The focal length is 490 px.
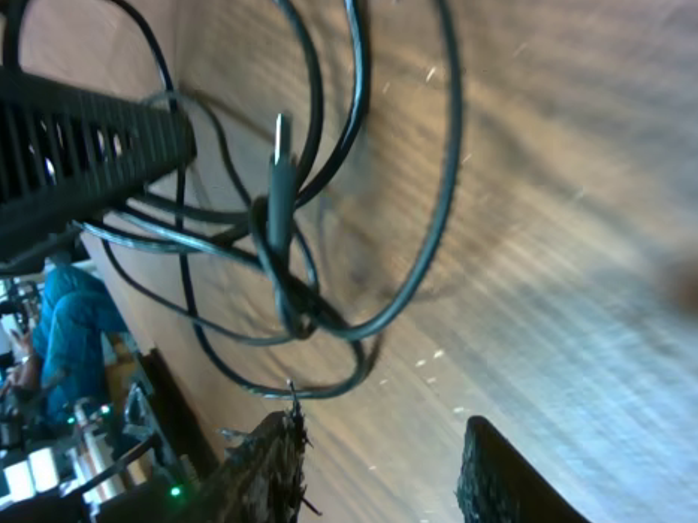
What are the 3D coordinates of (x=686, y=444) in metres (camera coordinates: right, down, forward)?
(0.076, 0.041, 0.102)

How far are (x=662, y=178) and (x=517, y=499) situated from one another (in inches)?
2.81

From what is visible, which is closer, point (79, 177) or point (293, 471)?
point (293, 471)

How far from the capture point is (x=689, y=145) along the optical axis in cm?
8.8

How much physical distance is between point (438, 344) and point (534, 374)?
1.44 inches

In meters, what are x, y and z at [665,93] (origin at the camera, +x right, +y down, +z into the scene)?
(0.062, -0.033, 0.089)

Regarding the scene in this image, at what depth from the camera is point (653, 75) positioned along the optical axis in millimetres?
90

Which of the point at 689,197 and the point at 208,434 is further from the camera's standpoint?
the point at 208,434

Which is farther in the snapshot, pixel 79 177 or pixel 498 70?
pixel 79 177

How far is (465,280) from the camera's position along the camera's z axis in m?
0.144

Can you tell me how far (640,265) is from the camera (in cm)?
10.1

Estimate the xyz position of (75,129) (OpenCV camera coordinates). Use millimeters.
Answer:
(-83, -40, 153)

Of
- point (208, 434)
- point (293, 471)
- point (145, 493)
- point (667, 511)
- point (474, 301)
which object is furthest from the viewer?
point (208, 434)

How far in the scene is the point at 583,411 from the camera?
121 millimetres

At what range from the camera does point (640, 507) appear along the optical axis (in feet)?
0.375

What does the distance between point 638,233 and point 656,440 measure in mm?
49

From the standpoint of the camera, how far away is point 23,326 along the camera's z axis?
6.799ft

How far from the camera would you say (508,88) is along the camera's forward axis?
0.117m

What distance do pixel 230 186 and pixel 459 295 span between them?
0.157 metres

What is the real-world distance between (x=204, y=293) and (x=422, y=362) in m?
0.213

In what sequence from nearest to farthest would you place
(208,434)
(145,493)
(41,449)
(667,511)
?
1. (667,511)
2. (145,493)
3. (208,434)
4. (41,449)

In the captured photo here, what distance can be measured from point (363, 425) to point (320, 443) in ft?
0.162

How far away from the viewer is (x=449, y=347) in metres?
0.157
